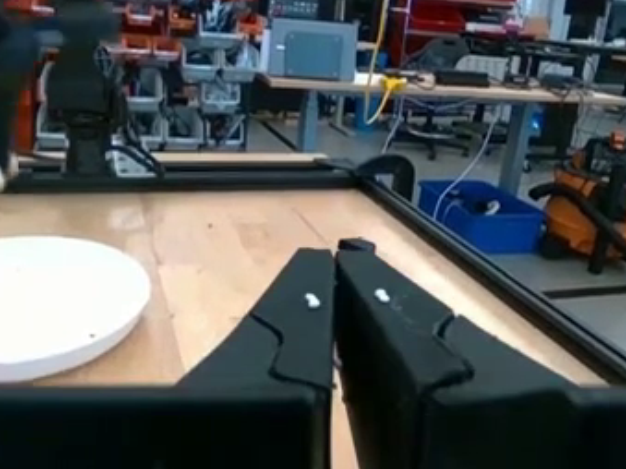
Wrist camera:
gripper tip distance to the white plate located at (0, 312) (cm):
41.0
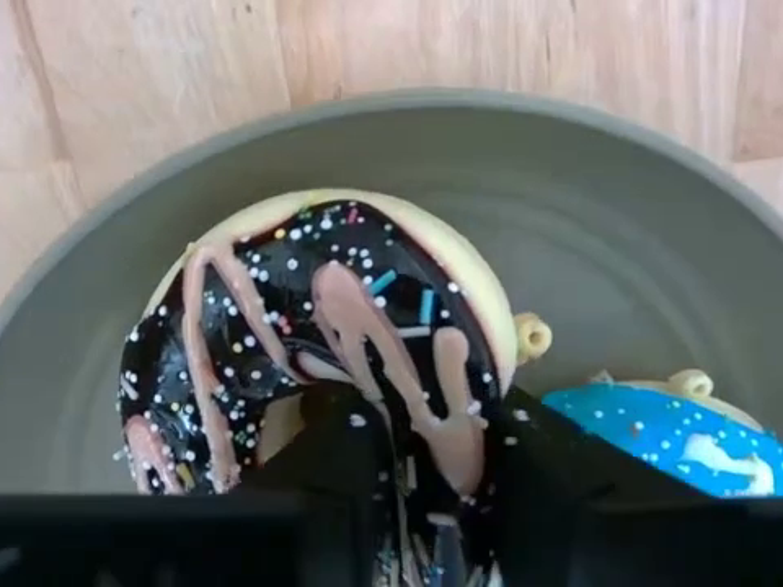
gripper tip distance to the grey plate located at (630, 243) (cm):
5.4
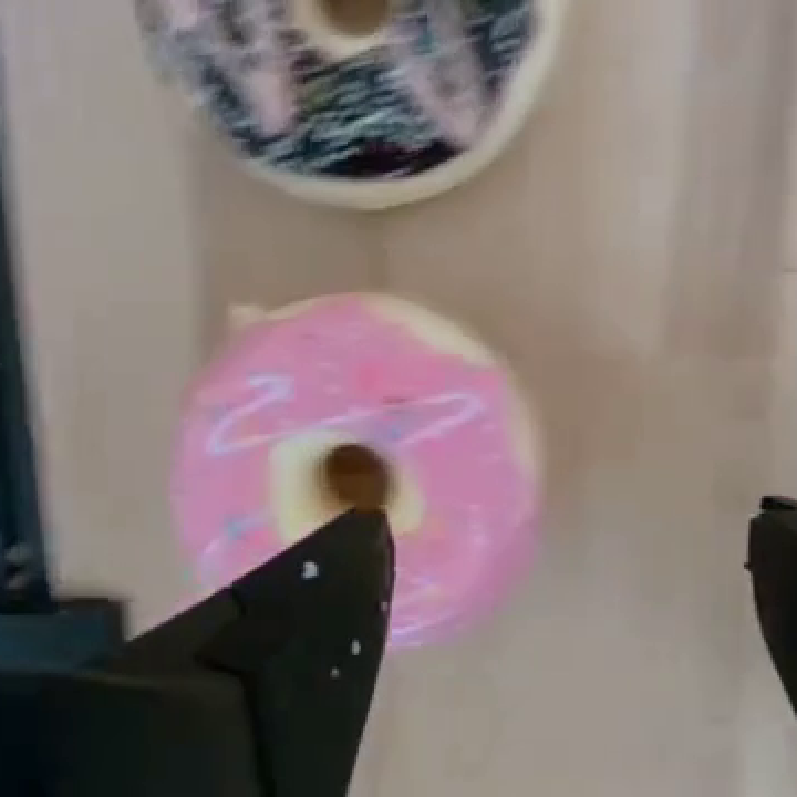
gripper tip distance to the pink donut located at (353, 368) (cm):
6.6
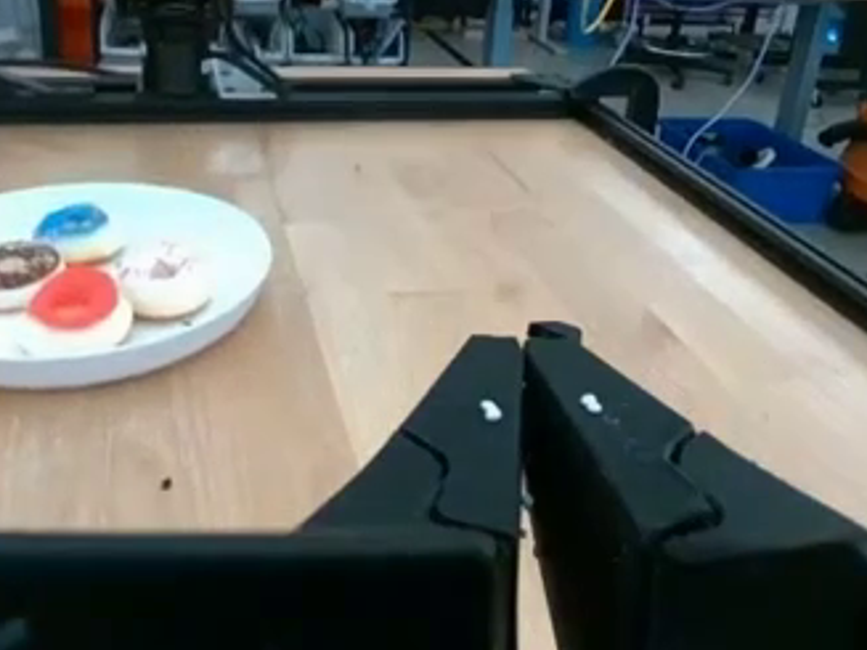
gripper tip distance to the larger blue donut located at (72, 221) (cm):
42.3
